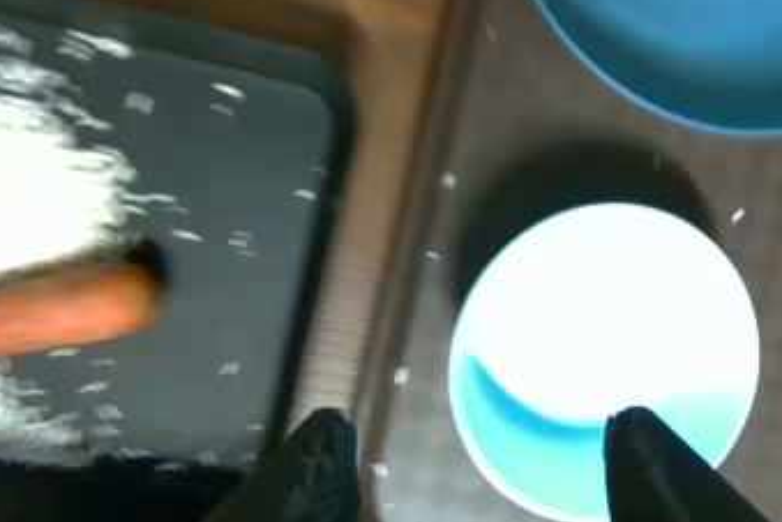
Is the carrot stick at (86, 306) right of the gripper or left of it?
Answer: Left.
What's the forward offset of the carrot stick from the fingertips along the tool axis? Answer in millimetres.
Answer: Close to 150 mm.
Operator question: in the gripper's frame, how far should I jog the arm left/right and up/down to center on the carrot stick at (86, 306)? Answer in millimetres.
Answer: It's 139 mm to the left and 86 mm down.
